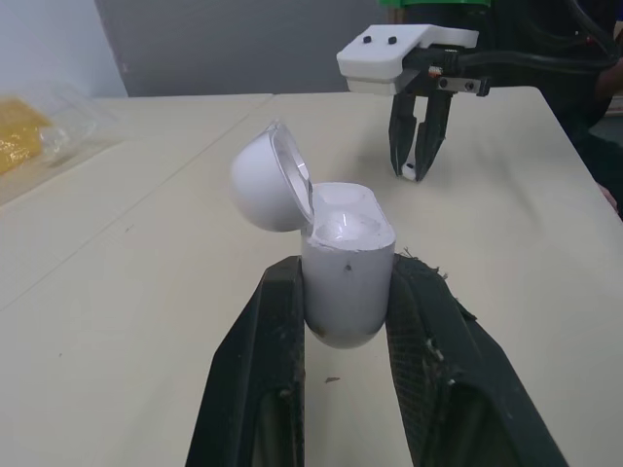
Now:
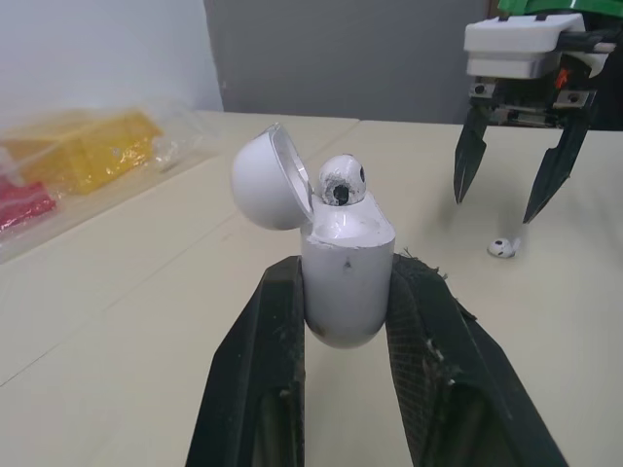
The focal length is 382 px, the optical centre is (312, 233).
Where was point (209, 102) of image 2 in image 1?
[110, 89]
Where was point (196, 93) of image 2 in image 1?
[91, 79]
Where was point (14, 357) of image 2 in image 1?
out of view
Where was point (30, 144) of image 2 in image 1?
out of view
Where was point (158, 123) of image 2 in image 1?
[41, 111]
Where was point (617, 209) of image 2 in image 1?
[520, 157]
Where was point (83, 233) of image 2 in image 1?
out of view
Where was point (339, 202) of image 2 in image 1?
moved
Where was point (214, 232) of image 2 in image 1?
[114, 224]
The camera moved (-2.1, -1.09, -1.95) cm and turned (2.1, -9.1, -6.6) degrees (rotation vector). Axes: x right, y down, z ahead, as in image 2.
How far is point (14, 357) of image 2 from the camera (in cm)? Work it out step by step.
Same point in image 1: out of view, so can't triangulate
Depth by eye ≈ 25.5 cm
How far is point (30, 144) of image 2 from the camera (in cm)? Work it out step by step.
Same point in image 1: out of view, so can't triangulate
Depth by eye ≈ 45.3 cm
